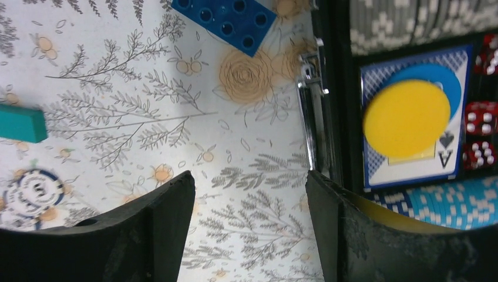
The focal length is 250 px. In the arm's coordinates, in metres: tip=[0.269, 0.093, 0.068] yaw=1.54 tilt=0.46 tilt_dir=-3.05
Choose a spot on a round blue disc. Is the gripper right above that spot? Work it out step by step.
Round blue disc: at (431, 73)
Spot straight below the gripper: (255, 133)
Gap right in the image ≈ 0.104 m
Gap up in the image ≈ 0.055 m
Image right, in the arm's axes = (cos(yaw), sin(yaw)) = (cos(1.54), sin(1.54)) = (0.031, 1.000)
Image up, in the arm's axes = (-sin(yaw), cos(yaw)) = (-1.000, 0.031)
Move = gap right × image right + gap up × image up = 0.104 × (0.031, 1.000) + 0.055 × (-1.000, 0.031) = (-0.052, 0.106) m
New position = tip + move = (0.269, 0.093) + (-0.052, 0.106) = (0.217, 0.199) m
Length of the move = √((-0.052)² + 0.106²) = 0.118 m
Lined up (within 0.02 m)? 0.118 ≥ 0.02, so no
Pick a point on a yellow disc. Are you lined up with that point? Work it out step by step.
Yellow disc: at (407, 113)
Spot straight below the gripper: (255, 133)
Gap right in the image ≈ 0.093 m
Gap up in the image ≈ 0.032 m
Image right, in the arm's axes = (cos(yaw), sin(yaw)) = (cos(1.54), sin(1.54)) = (0.031, 1.000)
Image up, in the arm's axes = (-sin(yaw), cos(yaw)) = (-1.000, 0.031)
Move = gap right × image right + gap up × image up = 0.093 × (0.031, 1.000) + 0.032 × (-1.000, 0.031) = (-0.029, 0.094) m
New position = tip + move = (0.269, 0.093) + (-0.029, 0.094) = (0.240, 0.187) m
Length of the move = √((-0.029)² + 0.094²) = 0.098 m
Lined up (within 0.02 m)? 0.098 ≥ 0.02, so no
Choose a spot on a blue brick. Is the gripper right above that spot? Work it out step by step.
Blue brick: at (239, 20)
Spot straight below the gripper: (255, 133)
Gap right in the image ≈ -0.011 m
Gap up in the image ≈ 0.085 m
Image right, in the arm's axes = (cos(yaw), sin(yaw)) = (cos(1.54), sin(1.54)) = (0.031, 1.000)
Image up, in the arm's axes = (-sin(yaw), cos(yaw)) = (-1.000, 0.031)
Move = gap right × image right + gap up × image up = -0.011 × (0.031, 1.000) + 0.085 × (-1.000, 0.031) = (-0.085, -0.008) m
New position = tip + move = (0.269, 0.093) + (-0.085, -0.008) = (0.184, 0.085) m
Length of the move = √((-0.085)² + (-0.008)²) = 0.085 m
Lined up (within 0.02 m)? 0.085 ≥ 0.02, so no
